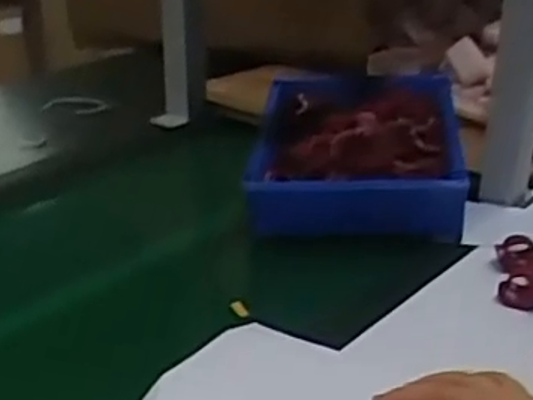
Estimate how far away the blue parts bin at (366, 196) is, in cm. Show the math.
Edge pixels: (242, 182), (469, 182)
Real size ≈ 23.7 cm
Size in the image = 469 - 242 = 227 px
Focal length ≈ 910 px
Distance from the camera = focal length * real size / size in the image = 910 * 23.7 / 227 = 95.0 cm
